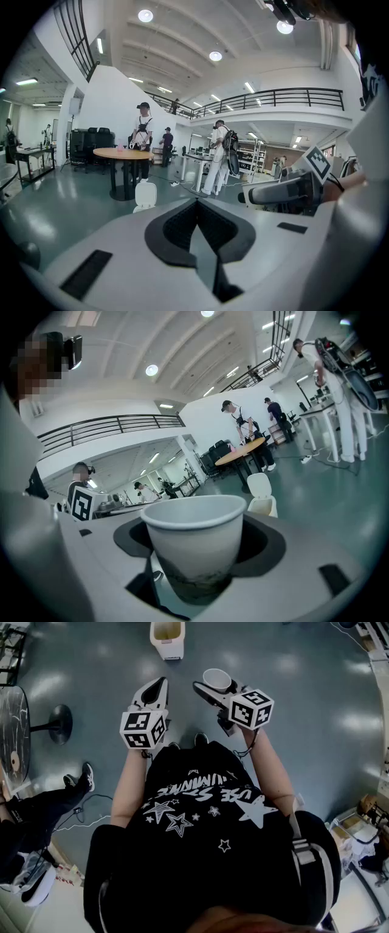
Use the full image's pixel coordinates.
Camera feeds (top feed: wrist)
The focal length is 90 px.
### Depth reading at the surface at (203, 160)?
183 centimeters

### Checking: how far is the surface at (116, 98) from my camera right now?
232 centimeters

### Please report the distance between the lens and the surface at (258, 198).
11 centimeters

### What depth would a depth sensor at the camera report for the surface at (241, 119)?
329 centimeters

